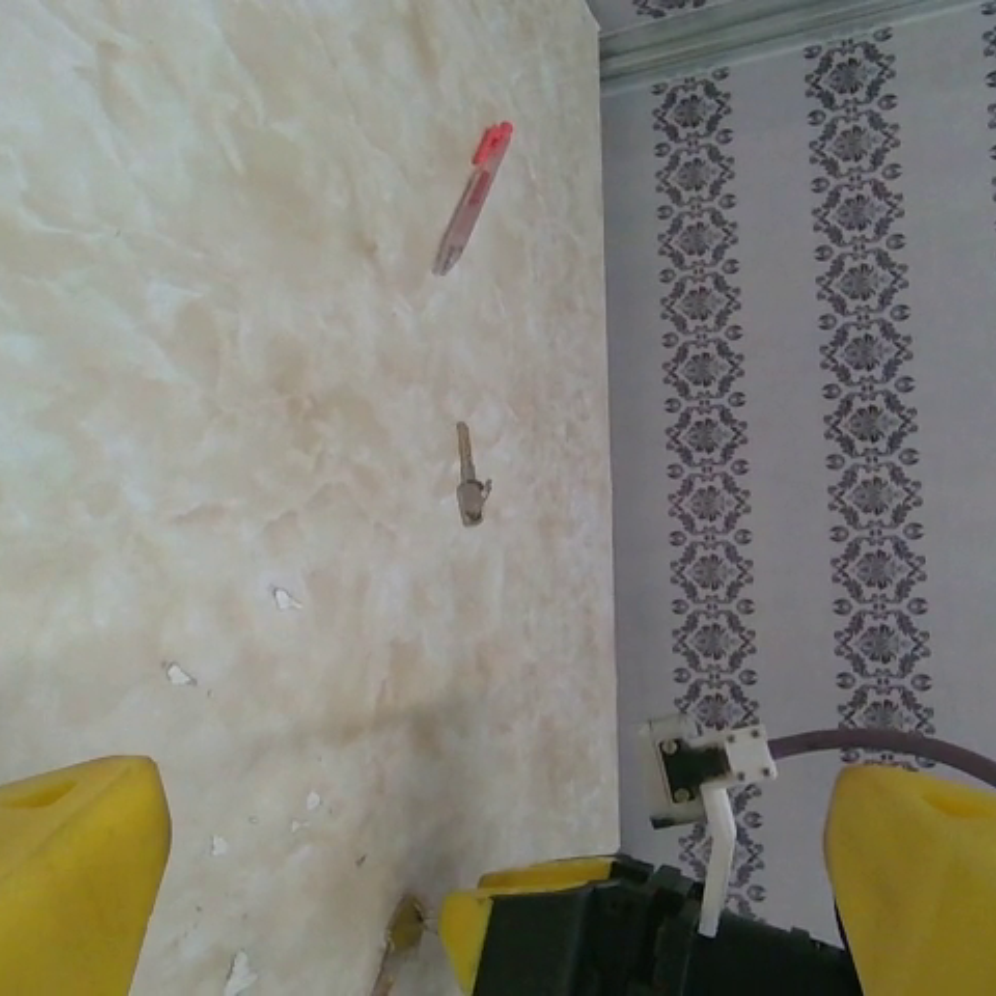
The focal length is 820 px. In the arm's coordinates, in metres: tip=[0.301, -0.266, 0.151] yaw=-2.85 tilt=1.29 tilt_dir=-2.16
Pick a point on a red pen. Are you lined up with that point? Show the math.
Red pen: at (469, 200)
Going straight down, the gripper lands: left of the picture
Gap right in the picture ≈ 0.265 m
Gap up in the picture ≈ 0.258 m
Picture right, in the arm's axes = (cos(yaw), sin(yaw)) = (cos(-2.85), sin(-2.85)) = (-0.958, -0.287)
Picture up, in the arm's axes = (-sin(yaw), cos(yaw)) = (0.287, -0.958)
Move = gap right × picture right + gap up × picture up = 0.265 × (-0.958, -0.287) + 0.258 × (0.287, -0.958) = (-0.180, -0.323) m
New position = tip + move = (0.301, -0.266) + (-0.180, -0.323) = (0.121, -0.589) m
Distance to move = √((-0.180)² + (-0.323)²) = 0.370 m
Lined up (within 0.02 m)? 0.370 ≥ 0.02, so no
